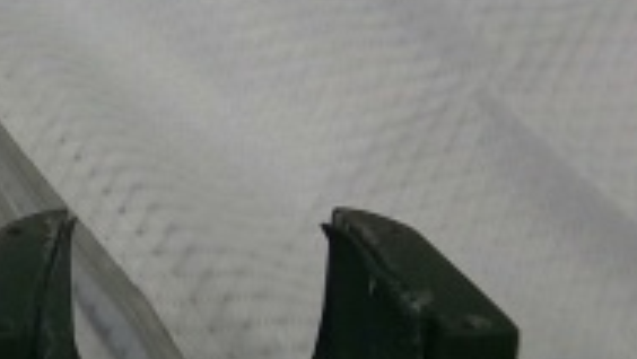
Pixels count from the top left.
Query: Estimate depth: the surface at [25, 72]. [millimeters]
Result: 192
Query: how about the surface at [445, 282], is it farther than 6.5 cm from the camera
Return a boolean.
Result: True
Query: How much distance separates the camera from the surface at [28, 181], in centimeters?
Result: 17.5
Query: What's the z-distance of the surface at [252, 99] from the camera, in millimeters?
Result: 194
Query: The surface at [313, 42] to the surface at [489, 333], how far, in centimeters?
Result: 13.9
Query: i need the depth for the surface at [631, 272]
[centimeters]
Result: 17.9
